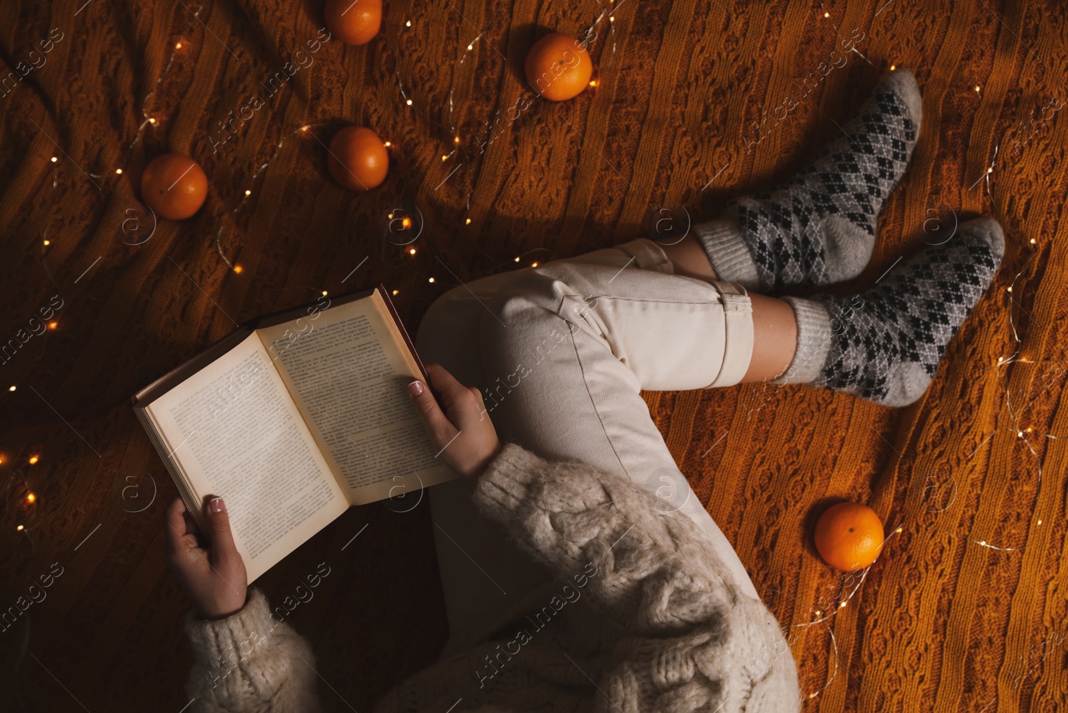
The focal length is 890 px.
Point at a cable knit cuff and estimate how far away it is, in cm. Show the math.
Location: (229, 631)
Edges: (193, 650), (270, 611)
Apparent span = sqrt((270 - 193)**2 + (650 - 611)**2) = 86 px
Actual span ~ 7.4 cm
Distance = focal length * actual span / apparent span = 890 * 7.4 / 86 = 76.6 cm
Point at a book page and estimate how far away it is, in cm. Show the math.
Location: (250, 454)
Edges: (203, 370), (299, 545)
Apparent span = sqrt((299 - 203)**2 + (545 - 370)**2) = 200 px
Actual span ~ 17.3 cm
Distance = focal length * actual span / apparent span = 890 * 17.3 / 200 = 77.0 cm
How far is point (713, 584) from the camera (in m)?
0.750
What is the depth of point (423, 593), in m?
1.025
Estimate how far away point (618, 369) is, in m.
0.869
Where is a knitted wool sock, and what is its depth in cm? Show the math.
Location: (895, 321)
Edges: (779, 383), (1004, 244)
Apparent span = sqrt((1004 - 779)**2 + (383 - 244)**2) = 264 px
Actual span ~ 29.5 cm
Distance = focal length * actual span / apparent span = 890 * 29.5 / 264 = 99.5 cm
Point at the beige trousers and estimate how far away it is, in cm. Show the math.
Location: (577, 395)
Edges: (448, 652), (663, 254)
Apparent span = sqrt((663 - 448)**2 + (652 - 254)**2) = 452 px
Actual span ~ 44.4 cm
Distance = focal length * actual span / apparent span = 890 * 44.4 / 452 = 87.4 cm
